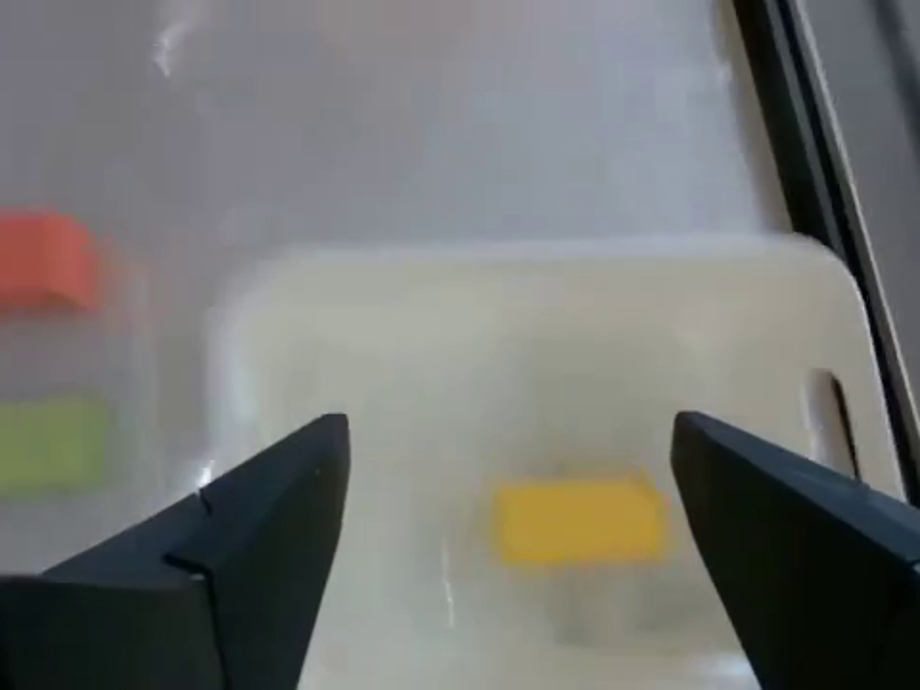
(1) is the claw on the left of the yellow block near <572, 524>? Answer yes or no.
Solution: Yes.
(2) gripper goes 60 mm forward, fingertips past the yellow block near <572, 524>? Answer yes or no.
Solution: No.
